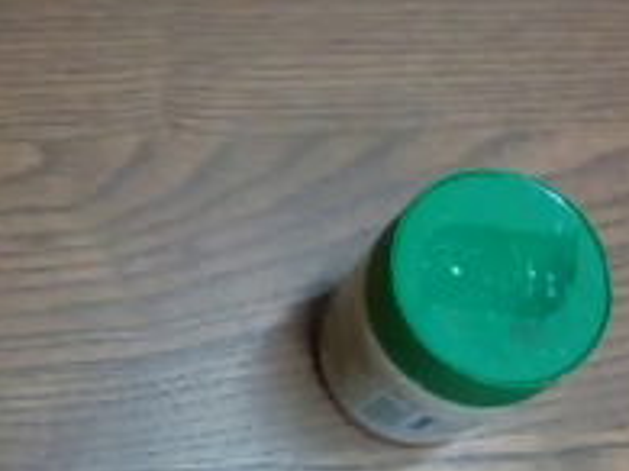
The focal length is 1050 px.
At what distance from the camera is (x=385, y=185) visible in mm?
399

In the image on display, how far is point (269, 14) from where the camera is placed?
41.5cm

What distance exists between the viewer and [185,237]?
14.68 inches

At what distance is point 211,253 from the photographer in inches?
14.66

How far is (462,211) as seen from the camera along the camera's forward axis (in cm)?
30.4

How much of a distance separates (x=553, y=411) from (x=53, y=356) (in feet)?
0.58

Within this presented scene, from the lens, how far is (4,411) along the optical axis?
0.34 meters

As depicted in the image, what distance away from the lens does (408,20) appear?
42.8cm

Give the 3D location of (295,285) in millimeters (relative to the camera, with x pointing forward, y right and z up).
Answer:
(375, -8, -18)

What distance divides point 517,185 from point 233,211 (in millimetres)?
112

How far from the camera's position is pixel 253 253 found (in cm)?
37.6

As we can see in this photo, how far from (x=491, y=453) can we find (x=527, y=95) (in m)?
0.14

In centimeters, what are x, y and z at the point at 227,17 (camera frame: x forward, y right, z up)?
(41.0, -3.5, 8.3)

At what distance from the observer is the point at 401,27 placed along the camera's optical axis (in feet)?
1.40

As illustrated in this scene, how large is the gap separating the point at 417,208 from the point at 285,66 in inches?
5.01

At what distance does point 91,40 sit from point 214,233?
8.8 centimetres

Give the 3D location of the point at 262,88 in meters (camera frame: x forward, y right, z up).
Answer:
(0.402, -0.021, 0.055)

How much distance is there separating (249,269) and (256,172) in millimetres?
38
